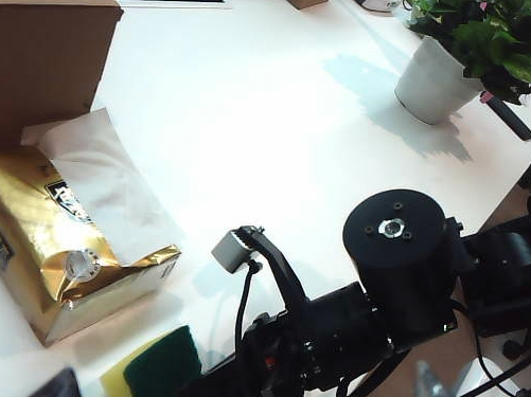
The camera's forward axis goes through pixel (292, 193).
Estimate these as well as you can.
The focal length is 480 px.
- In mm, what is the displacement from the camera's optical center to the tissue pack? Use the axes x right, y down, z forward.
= (-155, 45, 316)
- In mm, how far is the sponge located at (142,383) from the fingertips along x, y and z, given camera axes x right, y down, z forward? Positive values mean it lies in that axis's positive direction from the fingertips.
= (-91, 90, 230)
